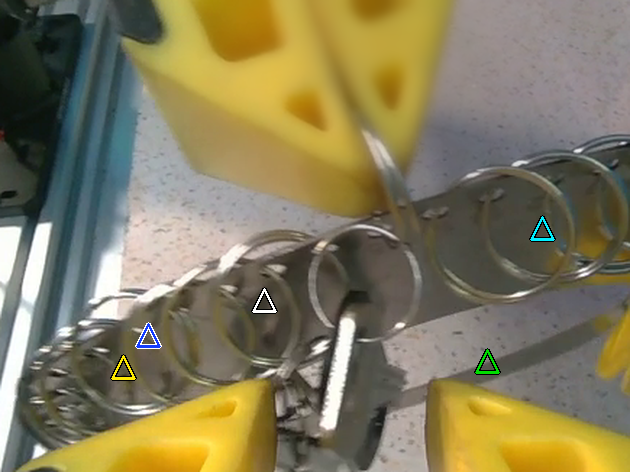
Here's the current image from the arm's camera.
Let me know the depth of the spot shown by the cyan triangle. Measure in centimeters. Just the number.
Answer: 9.3
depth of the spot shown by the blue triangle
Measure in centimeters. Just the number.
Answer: 10.6
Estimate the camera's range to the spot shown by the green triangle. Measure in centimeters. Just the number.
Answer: 29.8
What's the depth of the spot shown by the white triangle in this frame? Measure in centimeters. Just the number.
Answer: 10.0
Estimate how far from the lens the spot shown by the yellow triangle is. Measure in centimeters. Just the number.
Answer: 11.0
